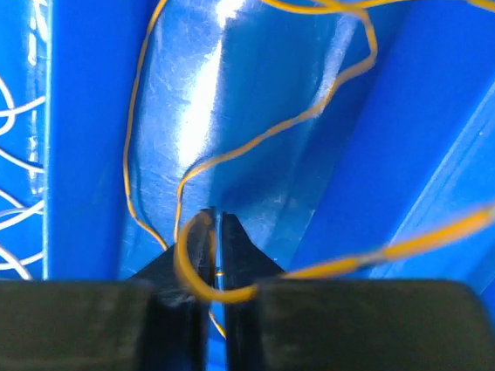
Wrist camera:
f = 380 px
[request] Is the blue bin near (467, 106) sitting left or right of the fingertips?
[reply] right
[request] What's the approach-axis offset to the blue bin near (467, 106) from the fingertips, in mm? Digits only.
[reply] 17
